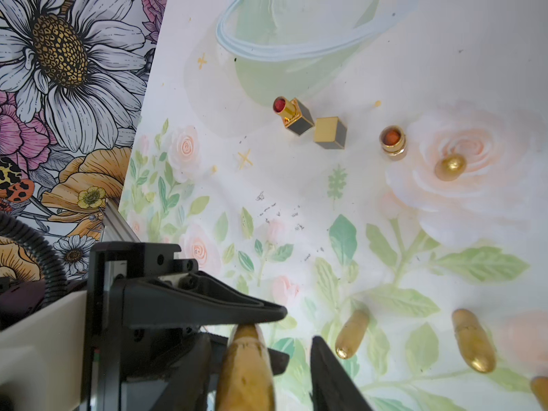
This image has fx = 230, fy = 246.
est. distance the surface at 404,364 to the surface at 459,133 = 0.213 m.
less depth (the surface at 54,244 vs the surface at 459,133) = The surface at 459,133.
the surface at 9,188 depth from viewpoint = 0.422 m.
camera range to the surface at 364,153 = 0.257 m.
the surface at 377,214 observed depth = 0.251 m.
distance between the surface at 54,244 and the surface at 306,347 = 0.633 m.
the surface at 306,347 z-depth = 0.292 m.
3D dist the surface at 9,188 to the surface at 364,153 = 0.641 m.
